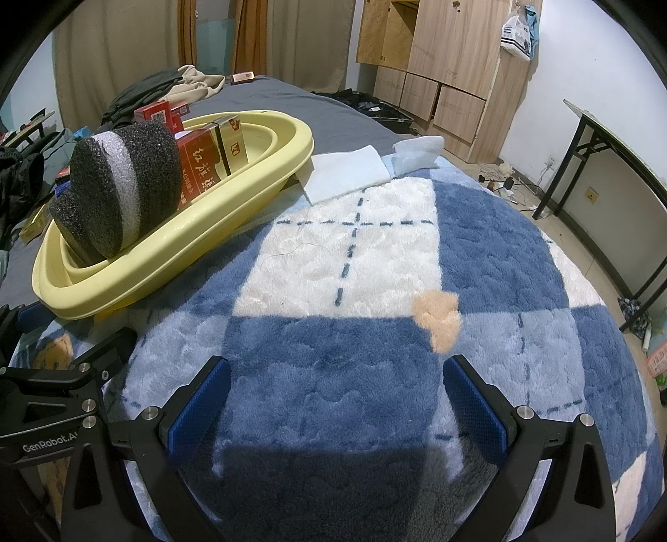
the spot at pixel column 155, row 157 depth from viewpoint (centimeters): 10.7
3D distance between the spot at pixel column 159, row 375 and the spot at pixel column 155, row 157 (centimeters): 11.9
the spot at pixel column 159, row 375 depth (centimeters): 11.0
